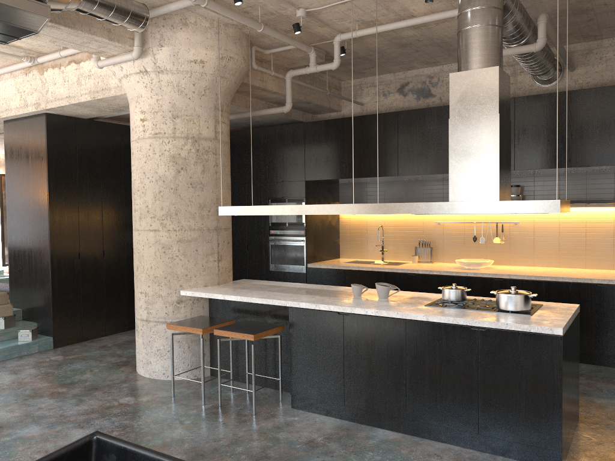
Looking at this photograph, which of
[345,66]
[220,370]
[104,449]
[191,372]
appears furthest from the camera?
[345,66]

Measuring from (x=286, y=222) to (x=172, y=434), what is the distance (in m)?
4.26

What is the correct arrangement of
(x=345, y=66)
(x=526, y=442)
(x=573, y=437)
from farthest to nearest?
1. (x=345, y=66)
2. (x=573, y=437)
3. (x=526, y=442)

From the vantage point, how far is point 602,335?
228 inches

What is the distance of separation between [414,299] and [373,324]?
0.63 meters

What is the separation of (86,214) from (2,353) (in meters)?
2.01

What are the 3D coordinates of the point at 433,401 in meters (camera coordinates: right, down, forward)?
(0.94, 1.28, 3.97)

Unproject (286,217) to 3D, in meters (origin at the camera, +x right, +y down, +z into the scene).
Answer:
(-0.32, -0.19, 7.99)

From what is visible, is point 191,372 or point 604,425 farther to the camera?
point 191,372

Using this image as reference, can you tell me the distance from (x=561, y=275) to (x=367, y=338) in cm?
309

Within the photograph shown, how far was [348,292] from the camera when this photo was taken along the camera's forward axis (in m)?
5.09

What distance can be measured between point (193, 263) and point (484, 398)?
312 centimetres

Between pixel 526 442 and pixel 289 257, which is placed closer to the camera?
pixel 526 442

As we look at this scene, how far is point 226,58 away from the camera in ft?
17.9

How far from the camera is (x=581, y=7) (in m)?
5.49

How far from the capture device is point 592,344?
5.84 metres

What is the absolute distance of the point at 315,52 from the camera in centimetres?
618

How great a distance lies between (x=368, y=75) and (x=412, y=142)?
6.16 feet

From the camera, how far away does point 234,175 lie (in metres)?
8.49

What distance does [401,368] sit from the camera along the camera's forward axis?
13.4ft

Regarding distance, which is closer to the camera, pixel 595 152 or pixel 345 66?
pixel 595 152

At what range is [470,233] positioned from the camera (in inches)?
296

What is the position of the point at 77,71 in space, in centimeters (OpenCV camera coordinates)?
(-264, -183, 613)
